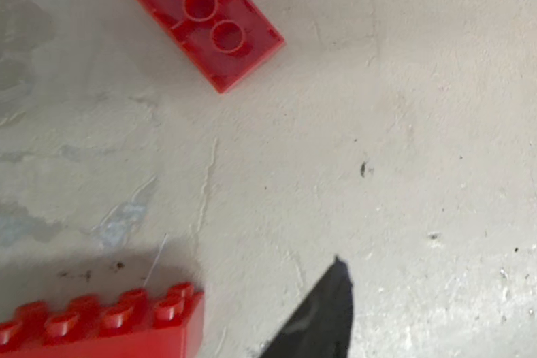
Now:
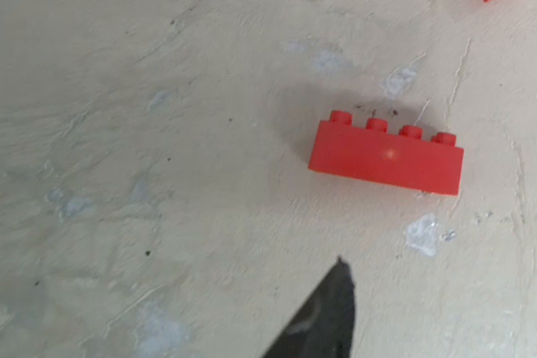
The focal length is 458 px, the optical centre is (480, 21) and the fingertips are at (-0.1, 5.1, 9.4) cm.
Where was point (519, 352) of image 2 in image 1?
out of view
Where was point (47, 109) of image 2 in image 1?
out of view
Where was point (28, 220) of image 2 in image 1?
out of view
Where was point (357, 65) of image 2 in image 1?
[53, 222]
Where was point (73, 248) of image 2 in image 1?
out of view
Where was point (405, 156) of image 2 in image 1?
out of view
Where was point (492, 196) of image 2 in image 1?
[267, 322]
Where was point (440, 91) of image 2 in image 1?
[182, 219]
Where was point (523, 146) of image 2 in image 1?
[303, 252]
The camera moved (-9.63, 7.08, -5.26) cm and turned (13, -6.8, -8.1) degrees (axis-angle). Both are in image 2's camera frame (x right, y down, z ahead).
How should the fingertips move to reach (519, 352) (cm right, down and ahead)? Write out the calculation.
In image 1: out of view, so can't triangulate
Depth by eye ≈ 21.5 cm
Right of the camera ≈ 1.9 cm
Down from the camera ≈ 14.6 cm
Offset = (right, down, depth) − fingertips = (1.9, 14.6, 21.5) − (-0.1, 5.1, 9.4) = (2.0, 9.5, 12.1) cm
Would the fingertips close on that exact spot? no
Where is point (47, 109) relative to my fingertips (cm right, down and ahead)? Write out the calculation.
In image 1: out of view, so can't triangulate
Depth by eye ≈ 19.5 cm
Right of the camera ≈ -18.4 cm
Down from the camera ≈ 3.6 cm
Offset = (right, down, depth) − fingertips = (-18.4, 3.6, 19.5) − (-0.1, 5.1, 9.4) = (-18.3, -1.5, 10.1) cm
Would the fingertips close on that exact spot? no
